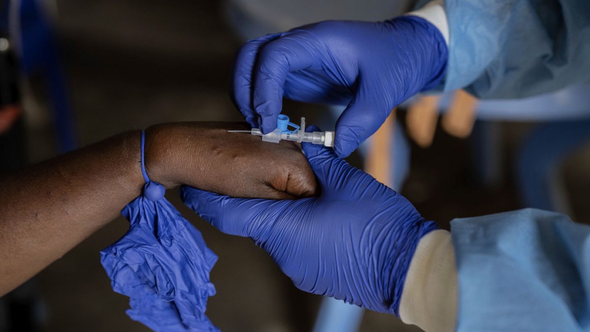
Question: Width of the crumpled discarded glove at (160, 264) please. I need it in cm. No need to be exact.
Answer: 7 cm

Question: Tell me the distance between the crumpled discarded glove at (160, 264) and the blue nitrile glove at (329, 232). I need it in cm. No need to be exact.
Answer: 11 cm

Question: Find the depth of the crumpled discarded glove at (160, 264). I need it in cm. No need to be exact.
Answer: 51 cm

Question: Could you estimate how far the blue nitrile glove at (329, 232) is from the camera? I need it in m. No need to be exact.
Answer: 0.49 m

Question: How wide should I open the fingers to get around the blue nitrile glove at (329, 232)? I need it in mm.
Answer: 85 mm

